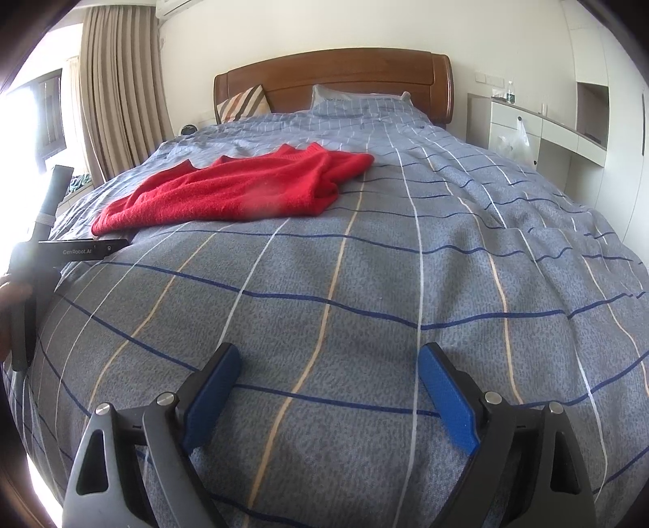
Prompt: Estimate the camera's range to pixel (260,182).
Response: Looks like 21.1 cm.

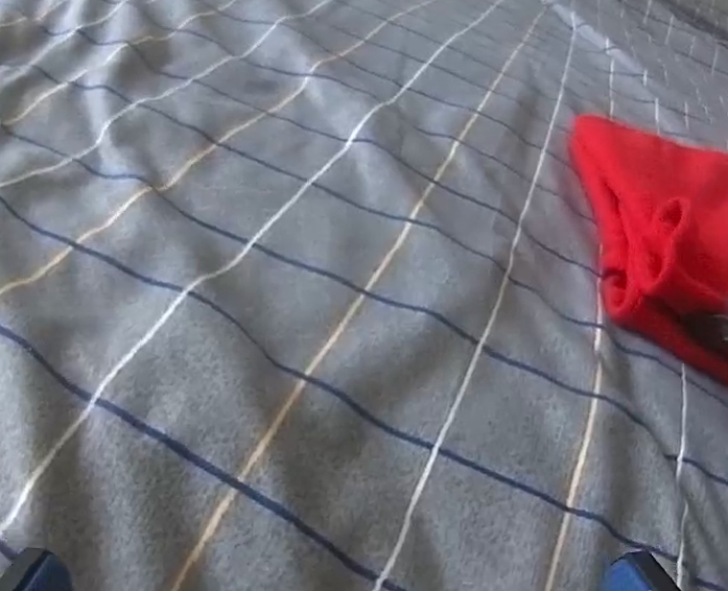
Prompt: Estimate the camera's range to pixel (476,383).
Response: Looks like 22.6 cm.

